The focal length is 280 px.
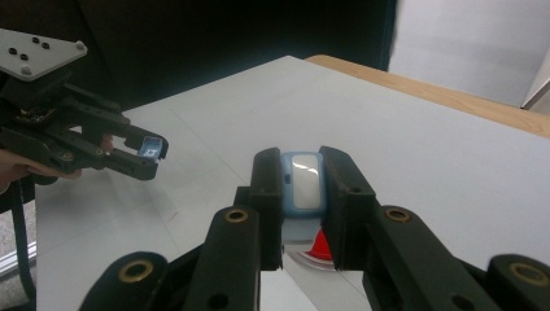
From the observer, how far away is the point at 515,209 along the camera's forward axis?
9.72 inches

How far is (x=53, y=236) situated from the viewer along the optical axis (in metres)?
0.27

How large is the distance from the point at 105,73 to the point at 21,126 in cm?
95.8

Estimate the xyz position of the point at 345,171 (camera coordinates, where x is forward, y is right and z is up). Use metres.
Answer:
(0.084, 0.021, -0.005)

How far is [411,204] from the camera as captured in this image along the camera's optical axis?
264 millimetres

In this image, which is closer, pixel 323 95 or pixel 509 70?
pixel 323 95

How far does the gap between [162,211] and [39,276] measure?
0.11 m

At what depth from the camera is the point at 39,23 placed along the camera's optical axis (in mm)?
894

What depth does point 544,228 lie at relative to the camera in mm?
229

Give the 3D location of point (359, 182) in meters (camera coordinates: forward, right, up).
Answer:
(0.079, 0.024, -0.008)

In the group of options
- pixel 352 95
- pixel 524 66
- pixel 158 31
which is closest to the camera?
pixel 352 95

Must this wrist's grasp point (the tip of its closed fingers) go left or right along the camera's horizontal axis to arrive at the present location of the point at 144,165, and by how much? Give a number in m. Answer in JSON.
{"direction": "left", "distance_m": 0.122}

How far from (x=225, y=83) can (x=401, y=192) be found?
1.244ft

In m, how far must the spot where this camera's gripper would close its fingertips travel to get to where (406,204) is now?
0.20

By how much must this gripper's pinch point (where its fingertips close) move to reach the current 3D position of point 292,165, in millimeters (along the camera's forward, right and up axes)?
(-20, -3, 3)

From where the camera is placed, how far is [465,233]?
23.3 cm

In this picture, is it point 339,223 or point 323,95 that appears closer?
point 339,223

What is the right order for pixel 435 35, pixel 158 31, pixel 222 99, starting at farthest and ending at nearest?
1. pixel 435 35
2. pixel 158 31
3. pixel 222 99

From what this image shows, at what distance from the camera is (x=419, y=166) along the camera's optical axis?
304 mm

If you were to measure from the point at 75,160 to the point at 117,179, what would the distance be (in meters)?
0.12

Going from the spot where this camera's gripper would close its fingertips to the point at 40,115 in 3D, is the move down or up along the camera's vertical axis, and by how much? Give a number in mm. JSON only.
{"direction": "up", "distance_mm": 38}

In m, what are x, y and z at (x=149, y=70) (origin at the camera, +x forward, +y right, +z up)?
(1.083, -0.480, 0.326)

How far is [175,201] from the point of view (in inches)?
11.70

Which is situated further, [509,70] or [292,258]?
[509,70]

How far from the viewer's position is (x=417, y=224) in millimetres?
66

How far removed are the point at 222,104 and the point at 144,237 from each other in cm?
26.4

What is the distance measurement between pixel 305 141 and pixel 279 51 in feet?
3.27
